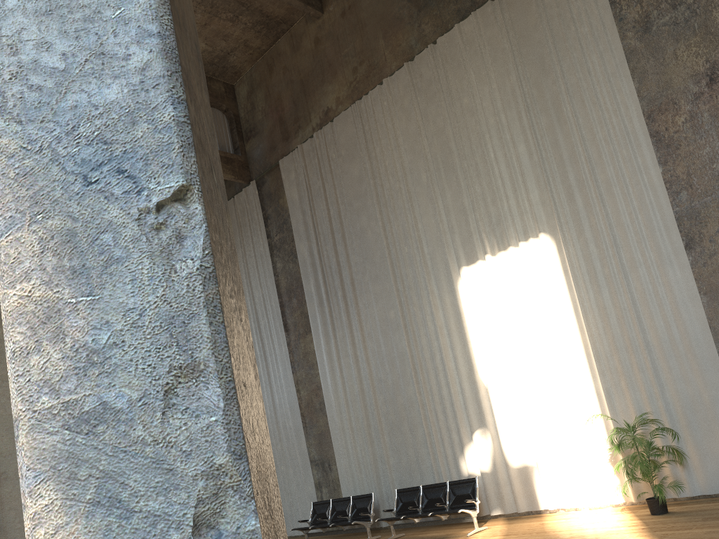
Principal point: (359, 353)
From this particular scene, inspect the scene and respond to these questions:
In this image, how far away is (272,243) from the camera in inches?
594

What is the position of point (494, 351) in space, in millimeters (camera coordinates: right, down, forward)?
(2339, -16, 10677)

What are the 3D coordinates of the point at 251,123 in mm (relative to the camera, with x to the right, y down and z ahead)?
(-2738, -5801, 15575)

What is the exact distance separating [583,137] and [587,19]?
1774mm

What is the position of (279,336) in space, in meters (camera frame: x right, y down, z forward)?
(-1.92, -0.39, 14.73)

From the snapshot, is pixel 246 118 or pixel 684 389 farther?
pixel 246 118

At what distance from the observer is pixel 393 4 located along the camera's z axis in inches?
484

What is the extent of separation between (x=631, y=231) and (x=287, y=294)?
26.4ft

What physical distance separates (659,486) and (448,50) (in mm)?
8230

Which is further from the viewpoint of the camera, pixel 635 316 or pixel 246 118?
pixel 246 118

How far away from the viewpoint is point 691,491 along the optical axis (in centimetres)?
853

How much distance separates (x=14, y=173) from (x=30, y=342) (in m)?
0.27

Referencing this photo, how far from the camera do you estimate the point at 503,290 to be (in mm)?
10572

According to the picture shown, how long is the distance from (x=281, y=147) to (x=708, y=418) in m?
10.9

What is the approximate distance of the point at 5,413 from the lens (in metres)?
3.98

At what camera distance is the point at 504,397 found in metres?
10.6

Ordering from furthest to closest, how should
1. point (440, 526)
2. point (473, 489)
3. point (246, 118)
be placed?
point (246, 118), point (440, 526), point (473, 489)

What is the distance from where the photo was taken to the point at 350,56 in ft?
43.1

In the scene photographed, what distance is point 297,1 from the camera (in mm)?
13161

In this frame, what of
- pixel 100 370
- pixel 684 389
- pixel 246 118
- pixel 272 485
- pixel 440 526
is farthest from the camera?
pixel 246 118

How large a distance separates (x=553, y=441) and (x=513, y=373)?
131 centimetres

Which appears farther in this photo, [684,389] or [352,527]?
[352,527]

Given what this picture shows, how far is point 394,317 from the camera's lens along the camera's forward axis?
12.2 m
